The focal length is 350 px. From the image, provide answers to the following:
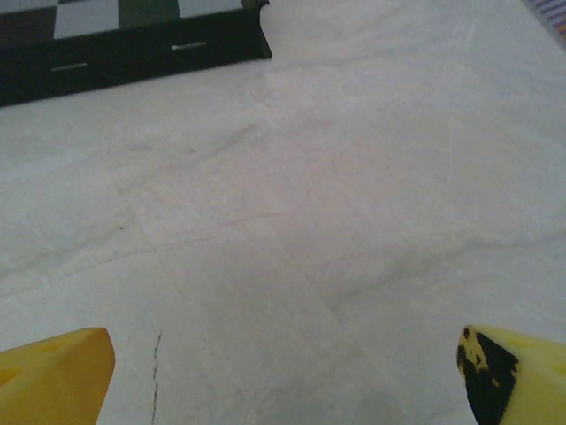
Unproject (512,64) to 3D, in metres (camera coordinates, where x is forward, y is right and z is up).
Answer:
(0.253, 0.172, 0.110)

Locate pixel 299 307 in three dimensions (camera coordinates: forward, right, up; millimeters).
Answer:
(165, 10, -45)

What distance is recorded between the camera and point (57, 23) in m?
0.22

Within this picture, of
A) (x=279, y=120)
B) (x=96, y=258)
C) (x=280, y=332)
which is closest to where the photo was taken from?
(x=280, y=332)

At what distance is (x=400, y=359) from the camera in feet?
0.50

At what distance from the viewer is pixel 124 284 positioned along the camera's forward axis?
17.3cm

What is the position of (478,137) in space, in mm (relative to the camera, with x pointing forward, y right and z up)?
(217, 126, 48)

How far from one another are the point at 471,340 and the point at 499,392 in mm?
13

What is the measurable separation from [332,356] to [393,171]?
111 mm

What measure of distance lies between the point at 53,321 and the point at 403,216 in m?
0.18

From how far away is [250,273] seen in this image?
17.4 cm

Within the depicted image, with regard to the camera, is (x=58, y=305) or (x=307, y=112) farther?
(x=307, y=112)

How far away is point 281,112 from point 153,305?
14.4 cm

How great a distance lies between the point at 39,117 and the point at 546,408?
0.29 meters

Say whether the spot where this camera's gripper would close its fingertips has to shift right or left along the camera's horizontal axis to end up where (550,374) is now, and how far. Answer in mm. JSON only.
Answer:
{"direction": "right", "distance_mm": 49}

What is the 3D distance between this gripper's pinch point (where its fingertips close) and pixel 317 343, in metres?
0.07

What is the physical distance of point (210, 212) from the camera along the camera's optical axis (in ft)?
0.63

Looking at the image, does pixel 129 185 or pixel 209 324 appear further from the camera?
pixel 129 185

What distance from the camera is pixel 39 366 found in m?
0.07

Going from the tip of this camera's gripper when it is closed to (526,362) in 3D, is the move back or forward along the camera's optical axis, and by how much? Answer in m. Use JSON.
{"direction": "back", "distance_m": 0.024}

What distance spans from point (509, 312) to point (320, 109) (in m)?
0.16

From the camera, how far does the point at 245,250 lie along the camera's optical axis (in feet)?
0.59

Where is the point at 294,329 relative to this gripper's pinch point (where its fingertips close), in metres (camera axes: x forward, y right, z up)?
(0.067, 0.006, -0.018)

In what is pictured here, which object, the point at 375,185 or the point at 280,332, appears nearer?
the point at 280,332

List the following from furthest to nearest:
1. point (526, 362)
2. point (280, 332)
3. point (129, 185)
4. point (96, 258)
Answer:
point (129, 185), point (96, 258), point (280, 332), point (526, 362)

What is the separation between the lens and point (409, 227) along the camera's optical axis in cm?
18.6

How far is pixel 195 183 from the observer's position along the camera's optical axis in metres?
0.20
